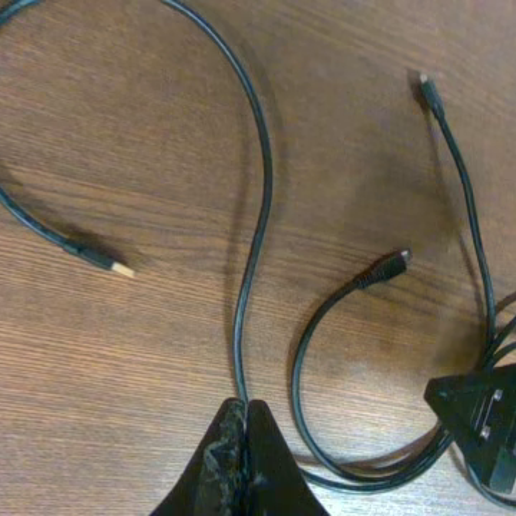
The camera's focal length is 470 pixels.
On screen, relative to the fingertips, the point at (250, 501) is lower.
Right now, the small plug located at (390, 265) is 25.3 centimeters from the gripper tips.
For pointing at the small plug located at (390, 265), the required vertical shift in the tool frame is down.
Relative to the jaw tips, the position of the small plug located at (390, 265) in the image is higher.
